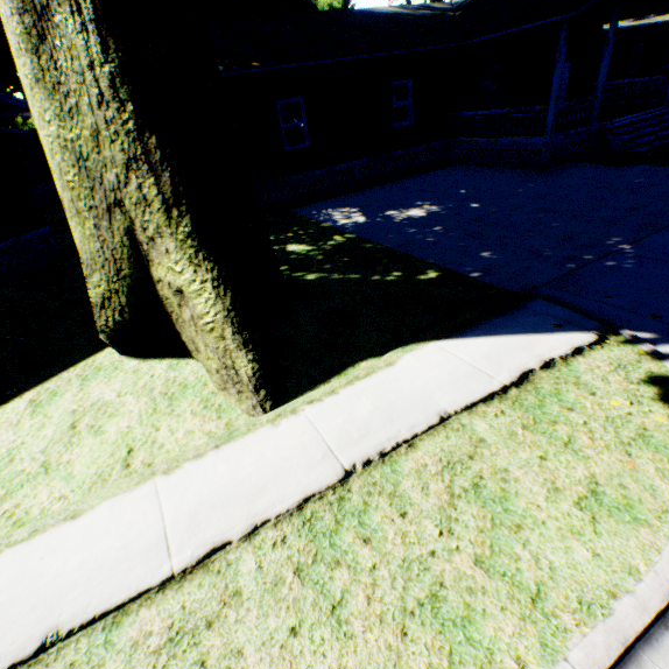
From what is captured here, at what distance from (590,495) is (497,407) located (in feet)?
3.97

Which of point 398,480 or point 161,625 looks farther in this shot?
point 398,480

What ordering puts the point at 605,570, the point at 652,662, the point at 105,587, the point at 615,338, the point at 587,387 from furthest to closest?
1. the point at 615,338
2. the point at 587,387
3. the point at 105,587
4. the point at 605,570
5. the point at 652,662

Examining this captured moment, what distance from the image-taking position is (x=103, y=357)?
6.62 metres

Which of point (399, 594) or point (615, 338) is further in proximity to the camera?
point (615, 338)

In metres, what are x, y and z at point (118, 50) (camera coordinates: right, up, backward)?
(-2.49, 3.26, -4.26)

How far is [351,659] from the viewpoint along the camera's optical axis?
250 centimetres

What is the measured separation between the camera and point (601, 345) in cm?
494

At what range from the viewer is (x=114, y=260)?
550 centimetres

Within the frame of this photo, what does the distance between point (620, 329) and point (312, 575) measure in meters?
5.04

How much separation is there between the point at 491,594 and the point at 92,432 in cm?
494

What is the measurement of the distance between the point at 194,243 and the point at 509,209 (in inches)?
363

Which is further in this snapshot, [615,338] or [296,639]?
[615,338]

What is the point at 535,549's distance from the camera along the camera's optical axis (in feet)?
9.66

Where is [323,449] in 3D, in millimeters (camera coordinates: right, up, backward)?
(-126, -1254, -4065)

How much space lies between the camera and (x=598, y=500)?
10.5 ft

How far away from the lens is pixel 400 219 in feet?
37.0

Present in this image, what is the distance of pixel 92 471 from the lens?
14.3 ft

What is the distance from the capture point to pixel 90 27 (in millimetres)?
4176

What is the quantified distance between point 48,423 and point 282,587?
4.39 metres

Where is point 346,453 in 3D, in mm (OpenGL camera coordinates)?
(126, -1274, -3973)

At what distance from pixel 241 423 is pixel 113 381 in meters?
2.68

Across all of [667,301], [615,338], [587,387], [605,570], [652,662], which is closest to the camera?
[652,662]
